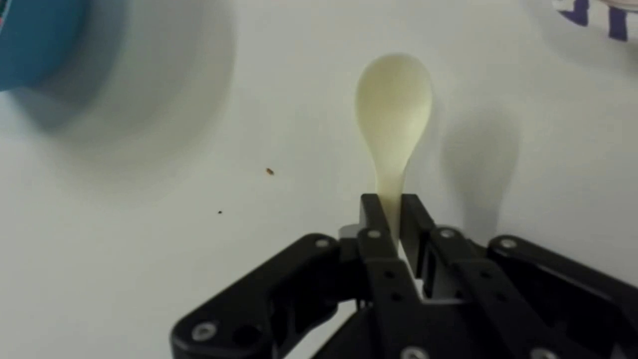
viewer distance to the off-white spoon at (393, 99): 0.173 m
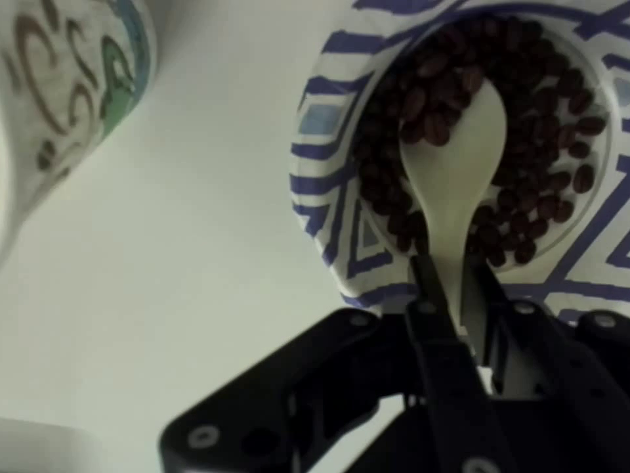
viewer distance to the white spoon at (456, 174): 0.161 m
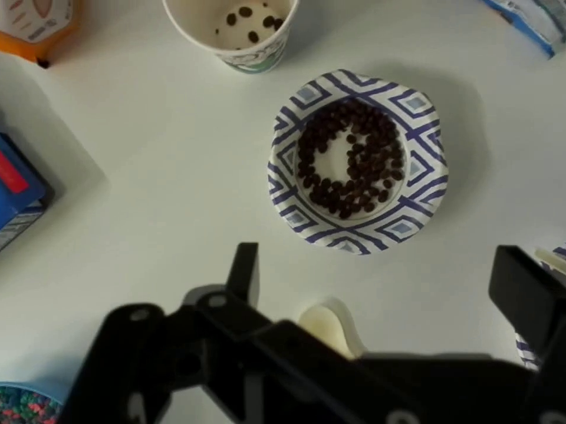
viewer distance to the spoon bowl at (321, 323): 0.394 m
